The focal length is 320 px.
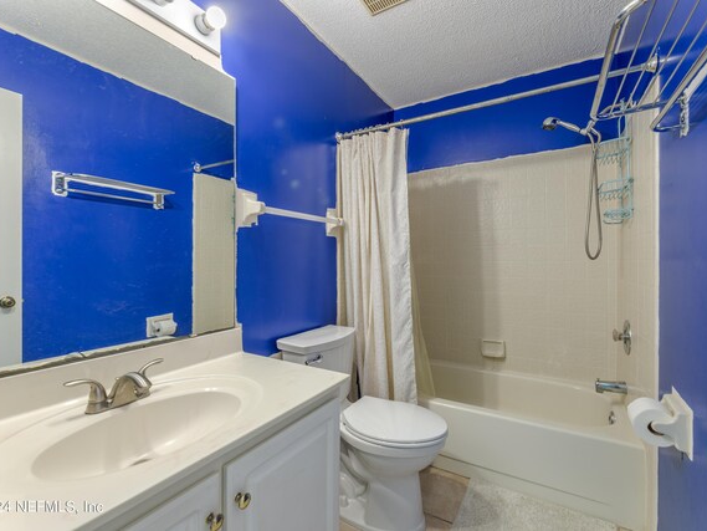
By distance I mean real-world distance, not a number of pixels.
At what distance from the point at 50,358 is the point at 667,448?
5.82 feet

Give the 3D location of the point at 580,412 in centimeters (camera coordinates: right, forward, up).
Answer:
(141, 194, -90)

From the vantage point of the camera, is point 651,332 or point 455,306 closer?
point 651,332

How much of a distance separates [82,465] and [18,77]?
0.94 m

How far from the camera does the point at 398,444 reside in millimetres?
1231

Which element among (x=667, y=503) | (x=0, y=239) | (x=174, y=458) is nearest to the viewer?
(x=174, y=458)

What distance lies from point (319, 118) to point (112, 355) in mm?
1487

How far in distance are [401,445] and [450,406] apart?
1.94ft

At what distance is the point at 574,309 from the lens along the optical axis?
2.03m

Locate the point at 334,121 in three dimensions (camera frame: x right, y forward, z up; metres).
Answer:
(-0.11, 1.95, 0.87)

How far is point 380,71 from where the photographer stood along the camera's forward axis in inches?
83.2

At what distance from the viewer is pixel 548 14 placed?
160cm

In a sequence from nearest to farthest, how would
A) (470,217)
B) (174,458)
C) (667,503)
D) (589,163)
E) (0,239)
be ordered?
(174,458), (0,239), (667,503), (589,163), (470,217)

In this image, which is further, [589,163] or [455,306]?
[455,306]

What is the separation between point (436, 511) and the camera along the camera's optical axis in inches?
58.7

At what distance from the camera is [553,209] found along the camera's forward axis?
209 centimetres

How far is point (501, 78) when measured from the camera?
2182 mm

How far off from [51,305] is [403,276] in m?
1.37

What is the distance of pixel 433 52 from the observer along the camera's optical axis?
1.92 m

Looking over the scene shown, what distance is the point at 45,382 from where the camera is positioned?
84 cm

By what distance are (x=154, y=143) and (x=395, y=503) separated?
1.67 metres

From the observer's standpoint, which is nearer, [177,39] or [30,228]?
[30,228]

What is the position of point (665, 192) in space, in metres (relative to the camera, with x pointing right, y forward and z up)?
(1.01, 1.01, 0.24)
